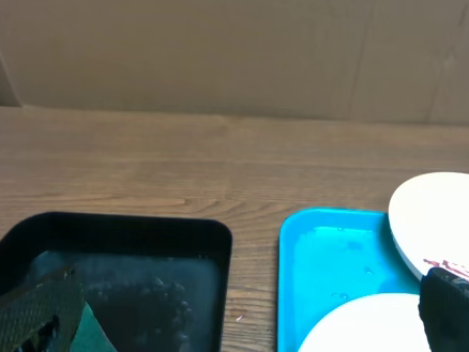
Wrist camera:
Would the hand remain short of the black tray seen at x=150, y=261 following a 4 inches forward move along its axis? Yes
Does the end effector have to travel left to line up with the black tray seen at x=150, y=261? Yes
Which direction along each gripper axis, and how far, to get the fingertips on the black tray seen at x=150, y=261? Left by 3.7 inches, down by 5.9 inches and forward by 6.8 inches
